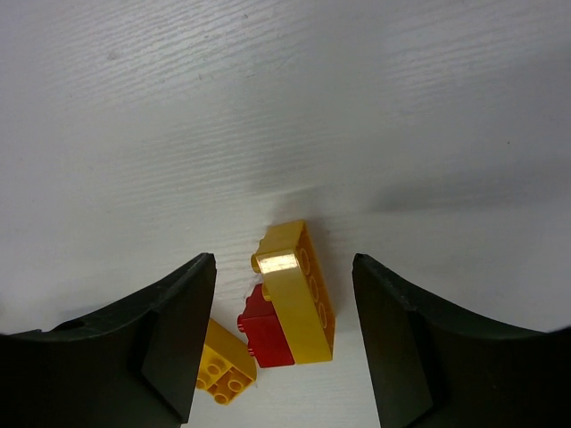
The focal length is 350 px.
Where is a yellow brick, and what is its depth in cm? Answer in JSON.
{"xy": [284, 259], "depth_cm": 14.8}
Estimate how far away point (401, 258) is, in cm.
17.5
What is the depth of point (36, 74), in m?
0.173
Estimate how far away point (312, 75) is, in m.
0.151
